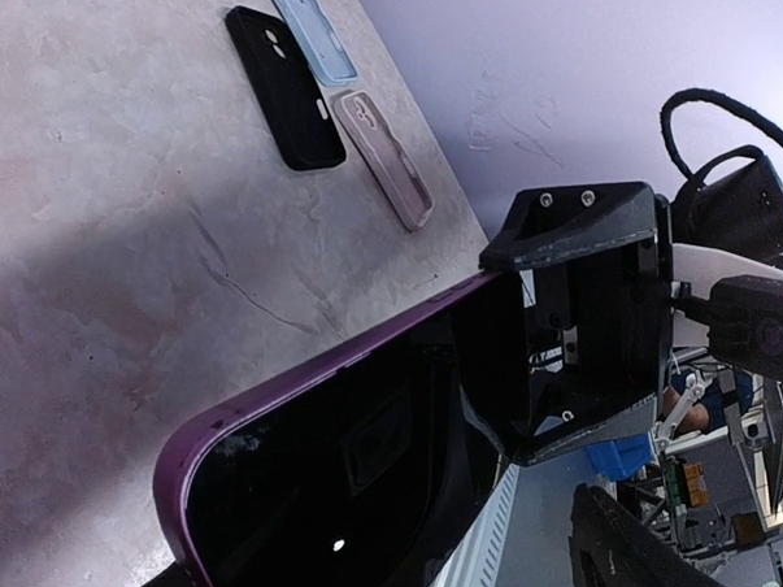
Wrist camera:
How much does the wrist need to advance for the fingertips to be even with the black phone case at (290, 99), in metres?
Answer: About 0.302 m, forward only.
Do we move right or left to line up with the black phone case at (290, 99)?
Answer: Looks like left.
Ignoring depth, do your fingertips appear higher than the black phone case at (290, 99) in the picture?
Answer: No.
